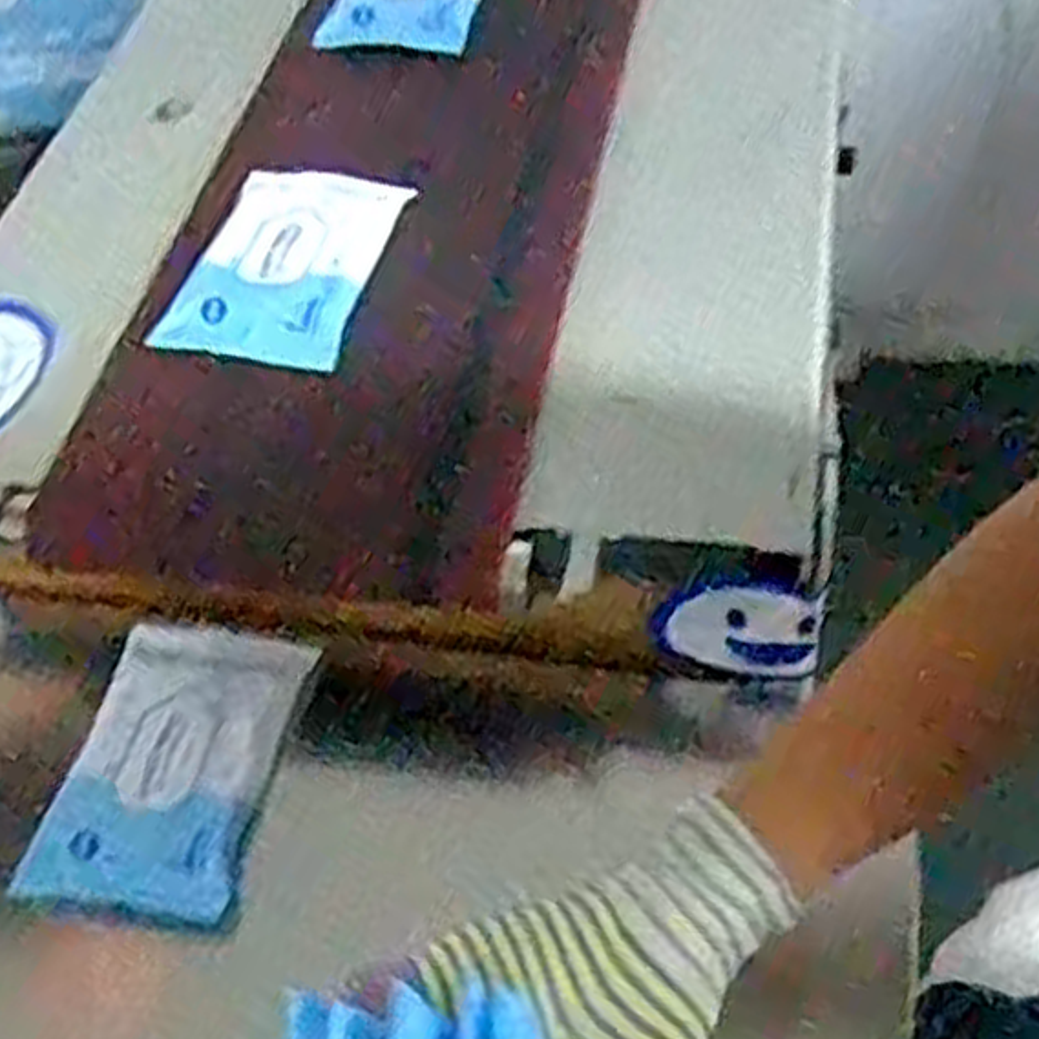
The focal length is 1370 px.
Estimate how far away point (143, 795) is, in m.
0.568
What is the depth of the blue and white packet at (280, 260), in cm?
66.9
